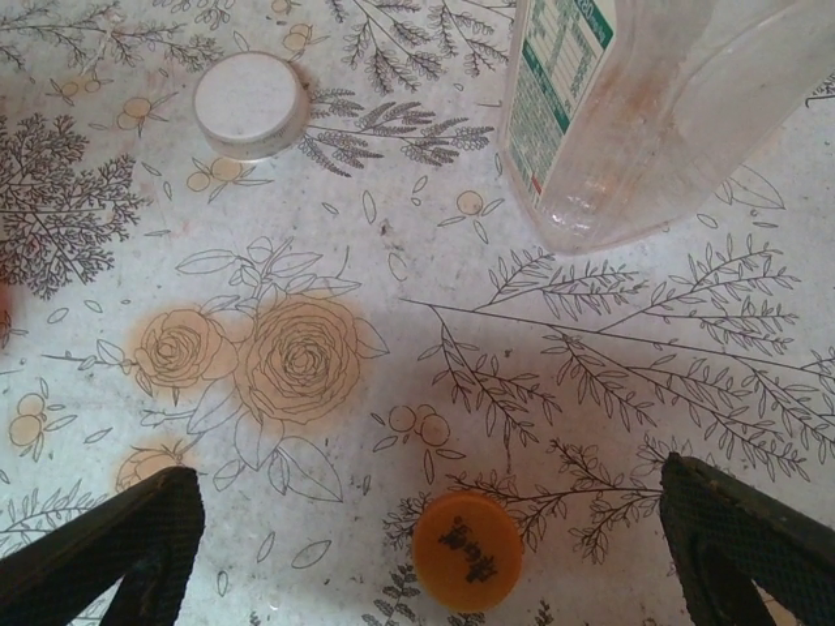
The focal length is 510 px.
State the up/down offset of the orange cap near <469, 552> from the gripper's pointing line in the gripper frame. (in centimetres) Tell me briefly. Roughly 4.3 centimetres down.
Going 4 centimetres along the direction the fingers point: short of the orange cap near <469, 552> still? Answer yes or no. No
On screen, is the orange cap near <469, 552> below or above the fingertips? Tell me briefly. In the 2D image, the orange cap near <469, 552> is below the fingertips.
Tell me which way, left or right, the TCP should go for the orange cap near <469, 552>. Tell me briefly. My answer: right.
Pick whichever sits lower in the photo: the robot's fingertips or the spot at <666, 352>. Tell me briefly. The robot's fingertips are lower in the photo.
